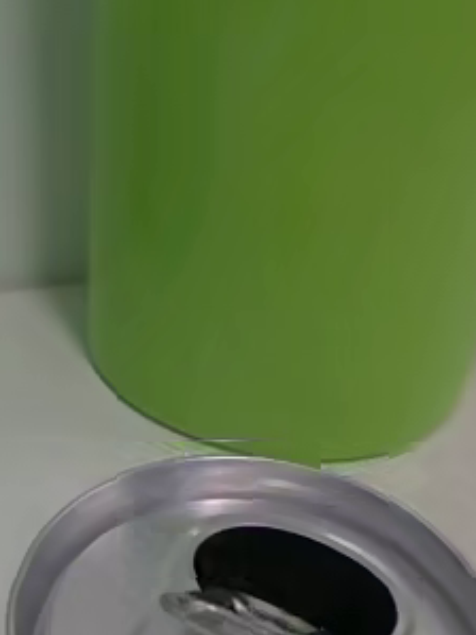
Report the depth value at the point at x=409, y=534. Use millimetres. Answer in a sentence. The distance from the camera to the point at x=409, y=534 is 98 millimetres.
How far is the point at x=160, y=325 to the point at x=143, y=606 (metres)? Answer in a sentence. Taking depth into account, the point at x=160, y=325 and the point at x=143, y=606 are 0.196 metres apart.
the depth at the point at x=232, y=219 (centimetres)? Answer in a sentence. Relative to the camera, the point at x=232, y=219 sits at a depth of 24.9 centimetres.
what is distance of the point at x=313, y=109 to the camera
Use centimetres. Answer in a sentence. The estimated depth of the point at x=313, y=109 from the camera is 22.9 centimetres.
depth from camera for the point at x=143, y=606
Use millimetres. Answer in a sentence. From the lens, the point at x=143, y=606 is about 83 millimetres away.
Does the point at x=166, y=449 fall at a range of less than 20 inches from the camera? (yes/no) yes
